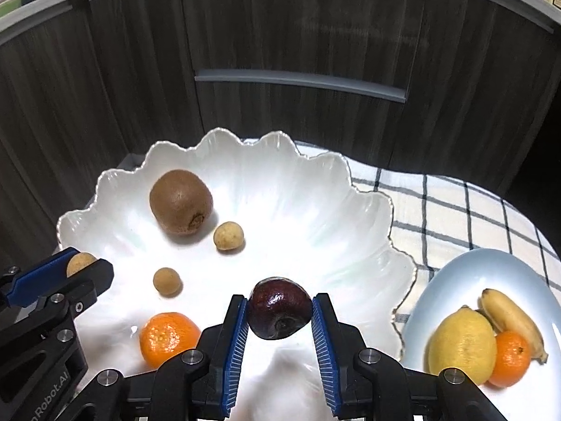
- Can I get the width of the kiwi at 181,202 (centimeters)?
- 5.6 centimeters
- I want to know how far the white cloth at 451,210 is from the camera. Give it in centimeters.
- 29.8 centimeters
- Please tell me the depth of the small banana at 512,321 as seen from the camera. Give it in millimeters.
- 181 millimeters
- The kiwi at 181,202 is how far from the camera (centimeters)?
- 23.9 centimeters
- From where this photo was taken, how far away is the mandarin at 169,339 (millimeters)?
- 171 millimeters
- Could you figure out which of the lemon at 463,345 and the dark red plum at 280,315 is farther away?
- the lemon
